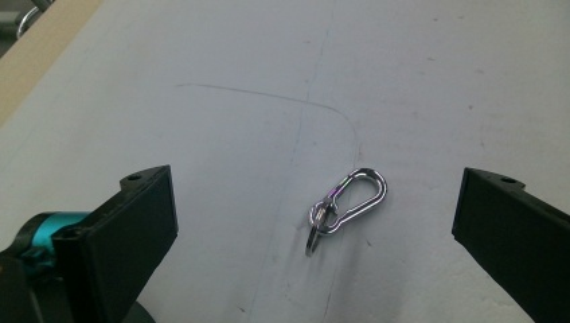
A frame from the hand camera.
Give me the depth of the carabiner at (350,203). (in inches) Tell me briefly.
6.3 in.

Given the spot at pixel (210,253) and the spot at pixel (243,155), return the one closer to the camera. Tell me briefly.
That would be the spot at pixel (210,253).

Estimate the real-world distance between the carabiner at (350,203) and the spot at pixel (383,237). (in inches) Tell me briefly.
Around 1.0 in.

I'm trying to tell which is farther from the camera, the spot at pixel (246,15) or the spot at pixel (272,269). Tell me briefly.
The spot at pixel (246,15), by depth.

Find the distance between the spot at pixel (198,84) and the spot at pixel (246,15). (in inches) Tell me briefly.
3.0 in

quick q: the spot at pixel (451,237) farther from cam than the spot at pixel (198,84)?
no

